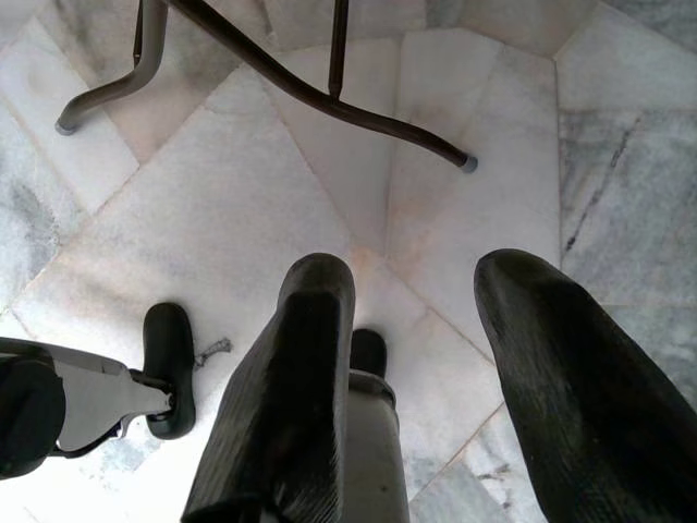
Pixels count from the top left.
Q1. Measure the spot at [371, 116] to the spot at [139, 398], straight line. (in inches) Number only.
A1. 16.7

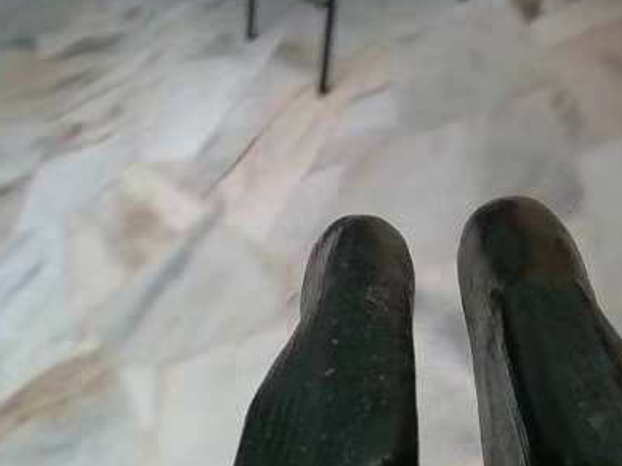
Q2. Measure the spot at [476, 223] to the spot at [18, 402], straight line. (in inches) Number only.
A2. 47.1

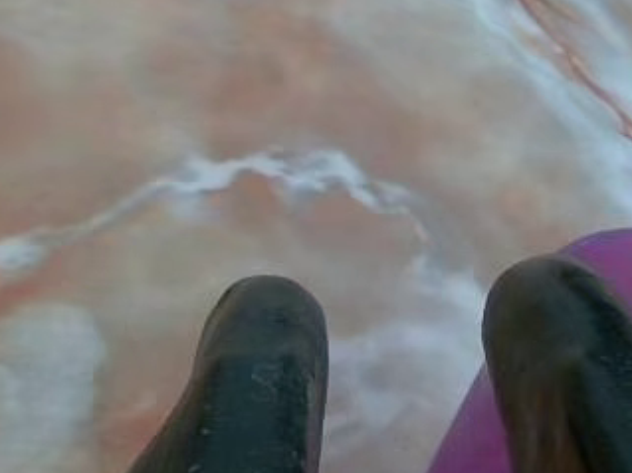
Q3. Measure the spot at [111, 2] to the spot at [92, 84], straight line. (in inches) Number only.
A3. 1.6

